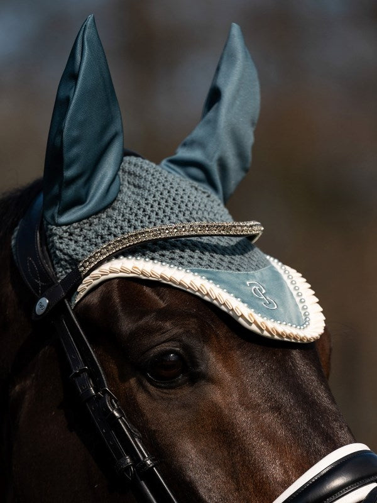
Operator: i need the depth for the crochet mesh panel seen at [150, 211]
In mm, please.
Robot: Estimated at 871 millimetres.
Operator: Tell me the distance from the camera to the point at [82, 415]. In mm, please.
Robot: 855 millimetres or so.
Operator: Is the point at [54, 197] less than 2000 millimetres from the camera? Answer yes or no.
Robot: yes
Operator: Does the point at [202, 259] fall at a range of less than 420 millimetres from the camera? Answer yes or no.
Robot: no
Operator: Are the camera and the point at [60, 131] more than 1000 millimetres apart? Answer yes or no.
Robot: no
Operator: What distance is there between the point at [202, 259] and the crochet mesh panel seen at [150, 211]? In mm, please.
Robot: Roughly 71 millimetres in a straight line.
